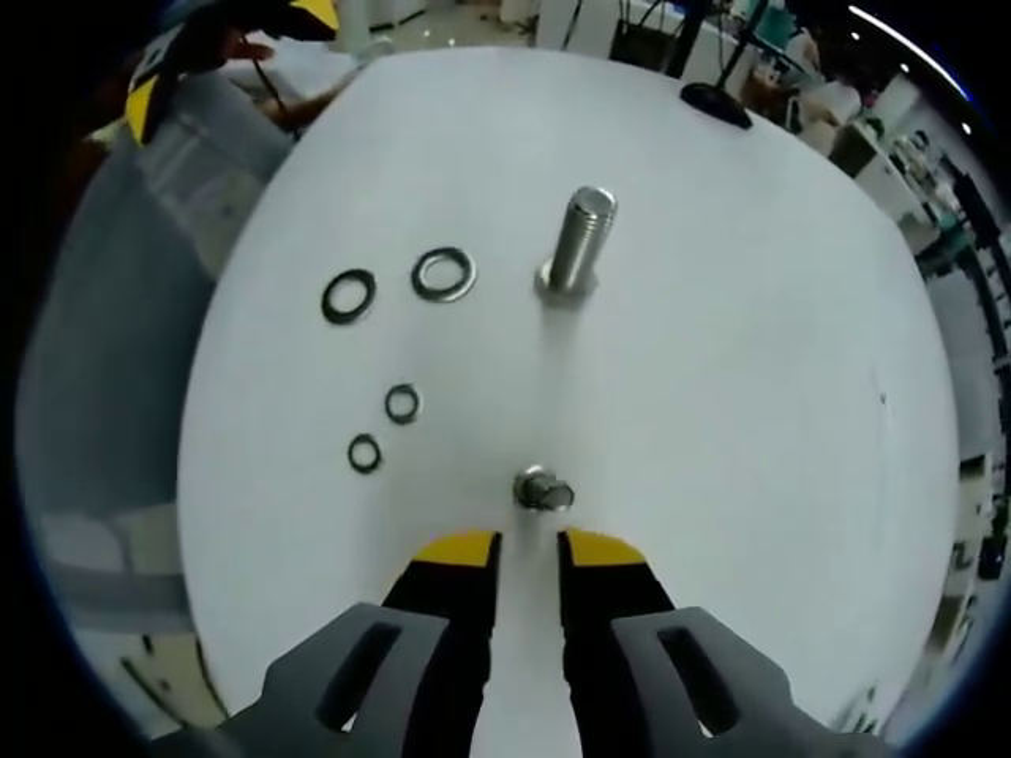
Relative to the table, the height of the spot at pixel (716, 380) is 0.000 m.
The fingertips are 0.017 m off the table.
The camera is 0.154 m above the table.
